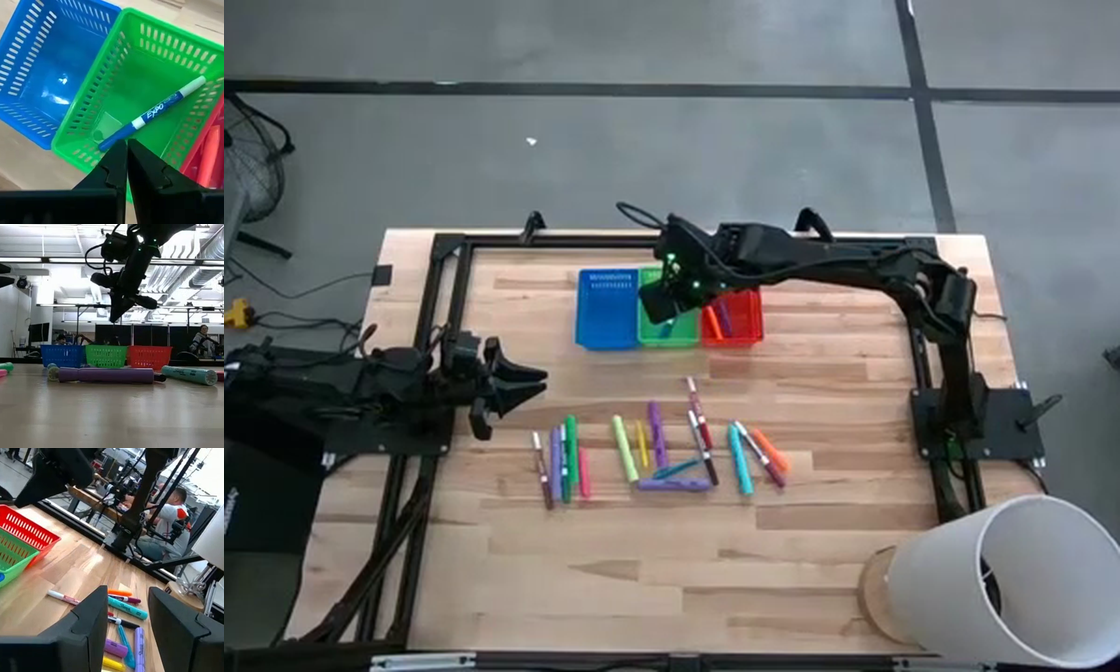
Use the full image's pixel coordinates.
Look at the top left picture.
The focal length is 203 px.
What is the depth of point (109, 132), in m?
0.236
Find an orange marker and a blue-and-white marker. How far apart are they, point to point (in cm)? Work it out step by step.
Orange marker: pixel (210, 149), depth ≈ 20.1 cm
Blue-and-white marker: pixel (152, 115), depth ≈ 21.4 cm
Difference in the image plane ≈ 6.5 cm
Depth difference = 21.4 - 20.1 = 1.3 cm
Straight-line distance = sqrt(difference in the image plane^2 + depth difference^2) = sqrt(6.5^2 + 1.3^2) = 6.6 cm
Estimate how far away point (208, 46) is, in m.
0.166
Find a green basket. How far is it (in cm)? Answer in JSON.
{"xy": [155, 81], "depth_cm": 22.8}
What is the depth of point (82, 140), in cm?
23.4
